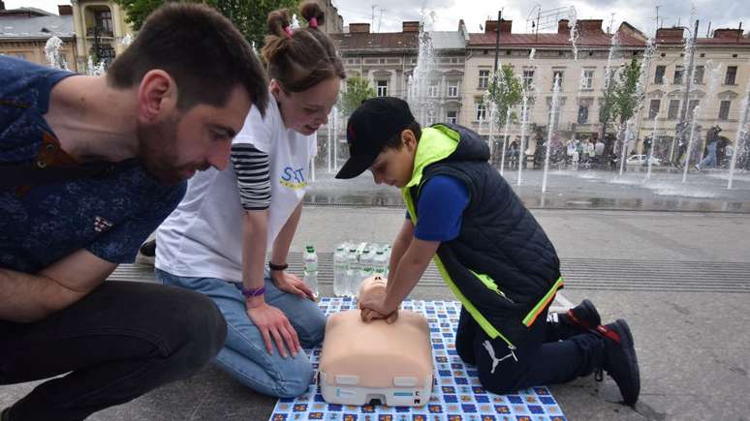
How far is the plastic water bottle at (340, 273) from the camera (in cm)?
339.8
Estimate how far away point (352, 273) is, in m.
3.37
